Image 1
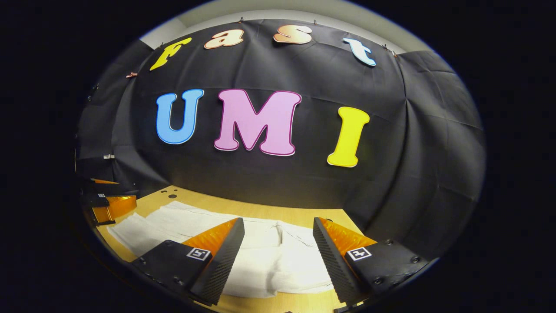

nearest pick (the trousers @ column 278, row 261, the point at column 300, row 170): The trousers @ column 278, row 261.
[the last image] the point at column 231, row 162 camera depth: 61.2 cm.
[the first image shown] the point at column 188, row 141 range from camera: 57.7 cm.
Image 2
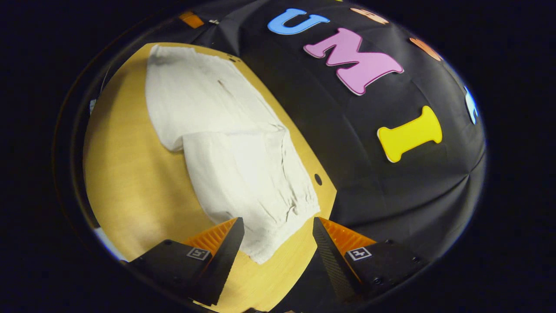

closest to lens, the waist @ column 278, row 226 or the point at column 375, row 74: The waist @ column 278, row 226.
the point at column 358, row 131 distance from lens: 48.5 cm.
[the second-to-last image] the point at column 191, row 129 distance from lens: 55.5 cm.
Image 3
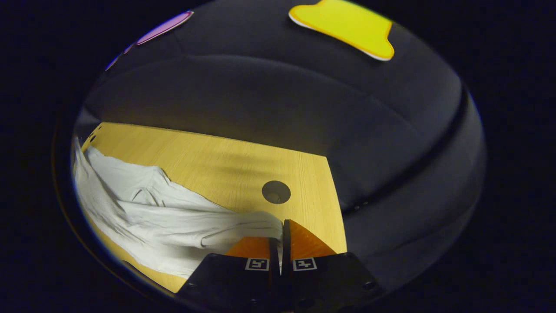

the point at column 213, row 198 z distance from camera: 20.6 cm.
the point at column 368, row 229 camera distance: 36.5 cm.
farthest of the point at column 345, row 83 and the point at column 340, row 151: The point at column 340, row 151.
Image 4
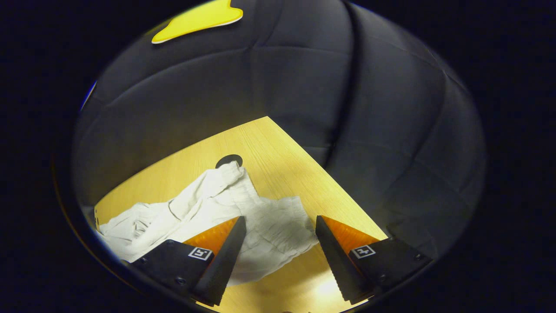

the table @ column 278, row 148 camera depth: 26.9 cm.
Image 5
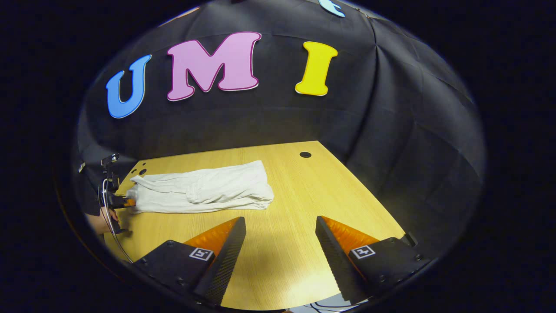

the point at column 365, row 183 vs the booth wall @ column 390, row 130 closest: The booth wall @ column 390, row 130.
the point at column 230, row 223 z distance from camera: 12.5 cm.
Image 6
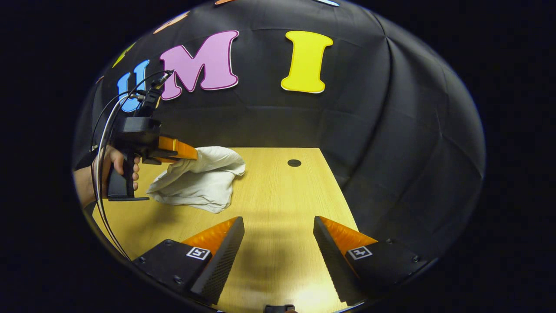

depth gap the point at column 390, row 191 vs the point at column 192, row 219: 15.8 cm.
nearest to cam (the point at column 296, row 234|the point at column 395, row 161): The point at column 296, row 234.
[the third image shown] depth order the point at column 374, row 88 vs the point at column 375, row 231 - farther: The point at column 375, row 231.
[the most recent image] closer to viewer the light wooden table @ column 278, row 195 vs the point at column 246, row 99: The light wooden table @ column 278, row 195.
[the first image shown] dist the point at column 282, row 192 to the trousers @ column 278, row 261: 38.9 cm.
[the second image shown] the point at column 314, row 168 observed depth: 58.5 cm.
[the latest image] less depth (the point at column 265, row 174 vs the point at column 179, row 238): The point at column 179, row 238.
